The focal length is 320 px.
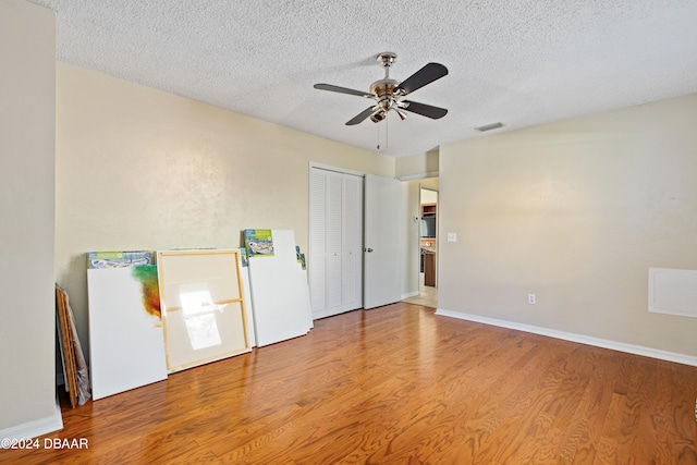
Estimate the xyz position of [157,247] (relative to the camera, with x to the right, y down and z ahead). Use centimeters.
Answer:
(-183, 15, 304)

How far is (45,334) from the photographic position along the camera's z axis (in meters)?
1.98

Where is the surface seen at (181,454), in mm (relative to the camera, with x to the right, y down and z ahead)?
(-918, 1220, 1744)

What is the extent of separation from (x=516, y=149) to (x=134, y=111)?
168 inches

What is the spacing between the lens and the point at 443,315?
15.4ft

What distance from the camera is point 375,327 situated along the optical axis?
4.12 meters

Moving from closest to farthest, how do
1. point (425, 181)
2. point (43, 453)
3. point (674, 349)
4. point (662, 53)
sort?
point (43, 453) → point (662, 53) → point (674, 349) → point (425, 181)

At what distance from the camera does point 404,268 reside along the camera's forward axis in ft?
19.1

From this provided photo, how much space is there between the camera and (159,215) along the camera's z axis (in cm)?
306

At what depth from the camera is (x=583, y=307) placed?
360 centimetres

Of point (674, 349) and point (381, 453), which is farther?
point (674, 349)

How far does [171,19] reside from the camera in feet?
6.63

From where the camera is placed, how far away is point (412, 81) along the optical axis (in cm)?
212

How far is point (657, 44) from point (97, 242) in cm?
453

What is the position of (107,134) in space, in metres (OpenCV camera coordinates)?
(-2.09, -0.85, 2.75)

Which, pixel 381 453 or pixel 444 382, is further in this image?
pixel 444 382

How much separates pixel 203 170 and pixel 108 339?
69.1 inches

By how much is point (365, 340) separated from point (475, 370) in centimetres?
122

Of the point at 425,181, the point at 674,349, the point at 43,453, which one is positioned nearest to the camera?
the point at 43,453

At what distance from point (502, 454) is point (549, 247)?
2799 mm

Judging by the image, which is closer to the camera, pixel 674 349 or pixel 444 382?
pixel 444 382

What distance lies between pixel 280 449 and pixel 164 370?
1.45 metres

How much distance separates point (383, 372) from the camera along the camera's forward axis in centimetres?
278
